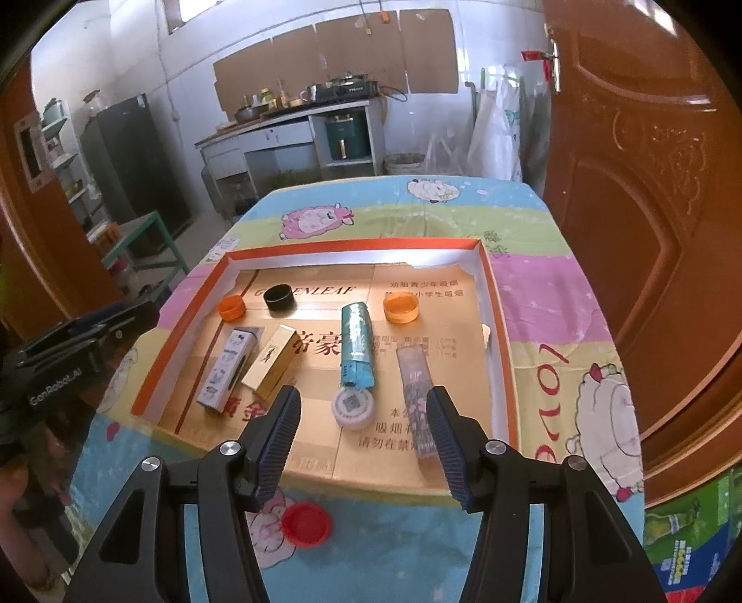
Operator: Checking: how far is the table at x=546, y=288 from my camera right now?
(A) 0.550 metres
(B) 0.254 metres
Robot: B
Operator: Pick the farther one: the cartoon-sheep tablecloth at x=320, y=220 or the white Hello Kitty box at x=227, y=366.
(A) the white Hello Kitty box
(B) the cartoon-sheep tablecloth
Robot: B
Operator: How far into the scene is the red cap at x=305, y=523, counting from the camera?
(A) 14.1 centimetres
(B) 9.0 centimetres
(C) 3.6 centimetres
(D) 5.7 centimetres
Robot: A
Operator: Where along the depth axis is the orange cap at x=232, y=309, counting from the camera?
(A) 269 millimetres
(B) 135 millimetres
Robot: A
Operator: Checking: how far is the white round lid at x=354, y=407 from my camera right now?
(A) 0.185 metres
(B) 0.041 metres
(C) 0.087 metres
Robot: A
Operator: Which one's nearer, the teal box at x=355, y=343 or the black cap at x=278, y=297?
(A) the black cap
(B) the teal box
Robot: B
